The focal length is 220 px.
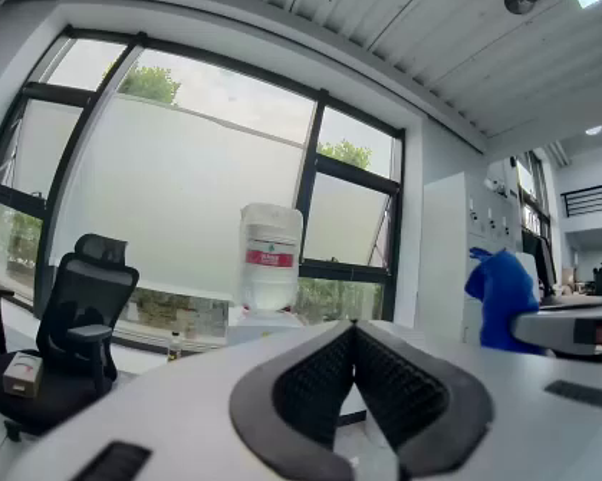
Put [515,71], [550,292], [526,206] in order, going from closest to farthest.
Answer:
[515,71] < [550,292] < [526,206]

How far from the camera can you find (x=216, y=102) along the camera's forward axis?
4.902 ft

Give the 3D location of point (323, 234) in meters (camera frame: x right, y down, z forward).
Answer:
(0.178, -0.044, 1.701)

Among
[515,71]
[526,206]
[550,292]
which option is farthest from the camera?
[526,206]

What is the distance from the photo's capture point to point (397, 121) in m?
1.800

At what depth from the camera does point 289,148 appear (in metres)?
1.642

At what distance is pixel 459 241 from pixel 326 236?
3.217ft

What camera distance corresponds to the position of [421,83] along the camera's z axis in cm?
155.8

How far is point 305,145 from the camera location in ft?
5.369

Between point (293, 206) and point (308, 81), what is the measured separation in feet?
3.673

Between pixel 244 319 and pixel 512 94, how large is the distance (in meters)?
2.834

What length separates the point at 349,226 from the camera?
177.9cm

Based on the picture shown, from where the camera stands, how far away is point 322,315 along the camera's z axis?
1.755m

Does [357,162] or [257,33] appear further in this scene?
[357,162]

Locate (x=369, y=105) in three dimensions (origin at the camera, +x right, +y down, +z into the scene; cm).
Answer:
(59.5, -125.9, 170.1)

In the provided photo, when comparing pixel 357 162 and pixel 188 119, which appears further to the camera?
pixel 357 162

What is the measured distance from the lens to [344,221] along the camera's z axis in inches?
69.47

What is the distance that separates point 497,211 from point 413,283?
3.080 feet

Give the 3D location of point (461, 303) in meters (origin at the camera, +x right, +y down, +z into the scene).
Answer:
(0.972, 0.428, 1.095)

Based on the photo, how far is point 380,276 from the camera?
68.31 inches

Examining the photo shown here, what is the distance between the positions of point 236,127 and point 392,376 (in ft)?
5.891

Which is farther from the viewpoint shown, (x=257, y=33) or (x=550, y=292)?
(x=550, y=292)

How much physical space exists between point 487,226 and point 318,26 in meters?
2.080
